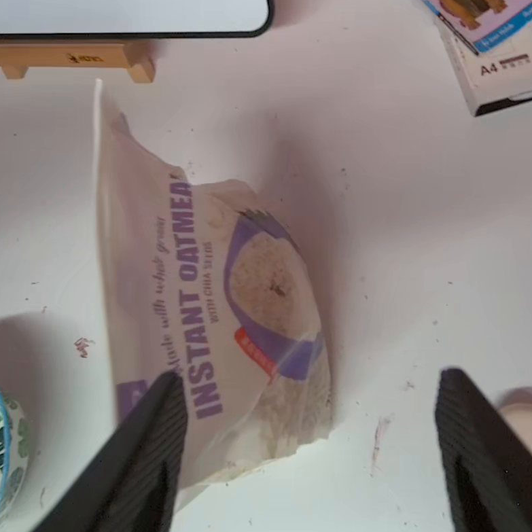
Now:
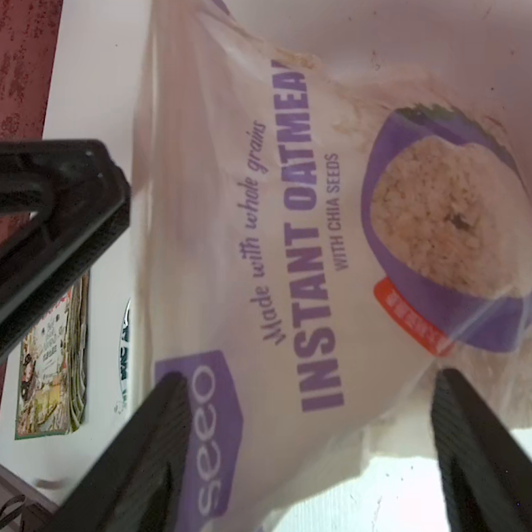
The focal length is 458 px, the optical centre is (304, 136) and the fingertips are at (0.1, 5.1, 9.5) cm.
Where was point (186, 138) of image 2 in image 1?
[125, 228]
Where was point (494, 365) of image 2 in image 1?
[296, 389]
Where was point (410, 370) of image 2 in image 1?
[256, 390]
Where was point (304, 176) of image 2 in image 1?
[190, 257]
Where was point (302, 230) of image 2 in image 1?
[189, 295]
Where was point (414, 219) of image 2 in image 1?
[254, 288]
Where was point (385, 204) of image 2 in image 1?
[237, 278]
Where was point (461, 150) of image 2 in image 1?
[278, 242]
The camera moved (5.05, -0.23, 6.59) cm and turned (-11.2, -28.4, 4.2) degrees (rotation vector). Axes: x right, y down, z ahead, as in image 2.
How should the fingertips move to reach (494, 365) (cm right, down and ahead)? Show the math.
Same point in image 1: (296, 389)
Lens distortion: small, but non-square pixels can throw off triangulation
Estimated depth: about 15.6 cm
Right of the camera: about 6.5 cm
Down from the camera: about 7.3 cm
Offset = (right, down, depth) - fingertips = (6.5, 7.3, 15.6) - (0.1, 5.1, 9.5) = (6.4, 2.2, 6.1) cm
Between the fingers? no
